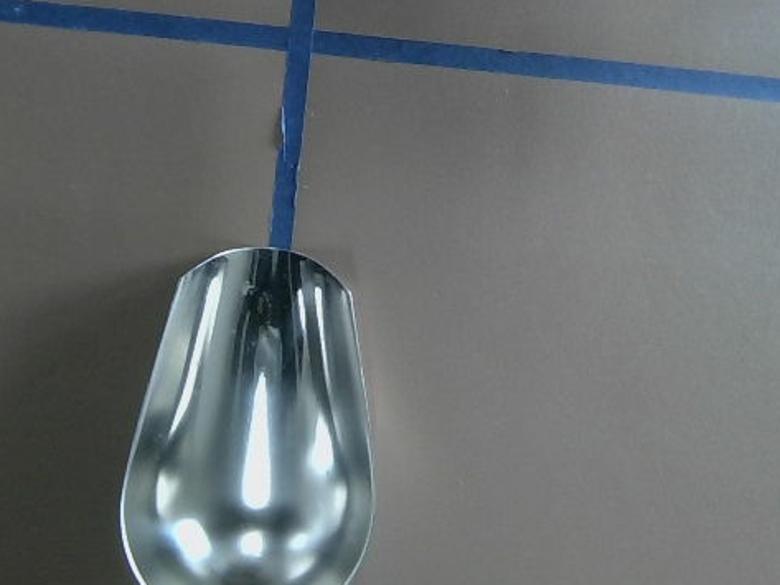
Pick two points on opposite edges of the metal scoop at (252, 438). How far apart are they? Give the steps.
Physical size ≈ 9.3 cm
Edges: (134, 438), (368, 438)
Size in the image = 368 - 134 = 234 px
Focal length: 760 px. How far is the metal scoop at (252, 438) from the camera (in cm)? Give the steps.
Distance = focal length * physical size / size in the image = 760 * 9.3 / 234 = 30.2 cm
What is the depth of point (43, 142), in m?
0.322
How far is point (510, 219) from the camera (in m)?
0.332
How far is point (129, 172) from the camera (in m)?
0.324
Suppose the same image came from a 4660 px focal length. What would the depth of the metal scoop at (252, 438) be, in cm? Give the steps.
Distance = focal length * physical size / size in the image = 4660 * 9.3 / 234 = 185.2 cm
